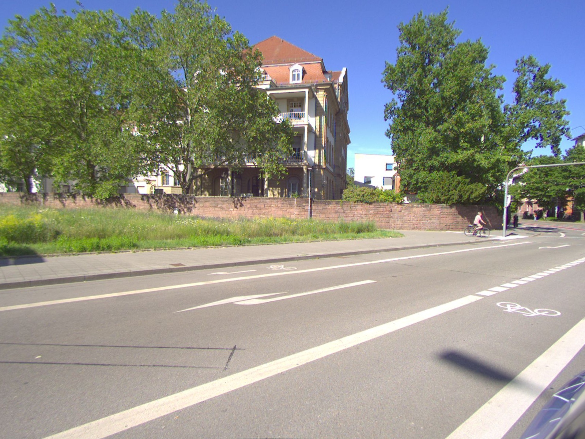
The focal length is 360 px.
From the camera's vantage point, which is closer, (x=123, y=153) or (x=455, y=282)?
(x=455, y=282)

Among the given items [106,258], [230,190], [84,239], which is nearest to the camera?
[106,258]

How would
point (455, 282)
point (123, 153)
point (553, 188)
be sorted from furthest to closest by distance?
point (553, 188) → point (123, 153) → point (455, 282)

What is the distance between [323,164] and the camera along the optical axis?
42239mm

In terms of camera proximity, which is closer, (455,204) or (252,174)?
(455,204)

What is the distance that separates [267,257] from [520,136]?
3140 centimetres

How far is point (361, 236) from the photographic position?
1967cm

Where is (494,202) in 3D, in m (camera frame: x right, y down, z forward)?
(20.10, -1.68, 37.37)

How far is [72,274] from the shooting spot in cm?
766

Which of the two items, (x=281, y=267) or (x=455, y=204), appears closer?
(x=281, y=267)

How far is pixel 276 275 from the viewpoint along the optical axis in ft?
29.4

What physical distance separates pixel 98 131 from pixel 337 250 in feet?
77.4

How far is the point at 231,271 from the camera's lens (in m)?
9.41

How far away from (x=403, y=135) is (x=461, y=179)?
962 cm

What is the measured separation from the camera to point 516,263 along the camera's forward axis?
1219cm

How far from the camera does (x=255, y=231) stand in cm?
1690

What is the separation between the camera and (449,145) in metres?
38.5

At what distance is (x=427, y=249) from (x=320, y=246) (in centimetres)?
511

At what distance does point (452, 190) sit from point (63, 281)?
103ft

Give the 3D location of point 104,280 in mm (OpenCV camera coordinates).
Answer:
(-4204, 1296, 7892)

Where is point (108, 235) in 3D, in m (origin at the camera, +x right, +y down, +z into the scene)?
(-6.45, 0.53, 12.37)

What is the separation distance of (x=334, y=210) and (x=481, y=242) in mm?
11540

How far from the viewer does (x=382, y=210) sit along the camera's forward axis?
30.7 metres
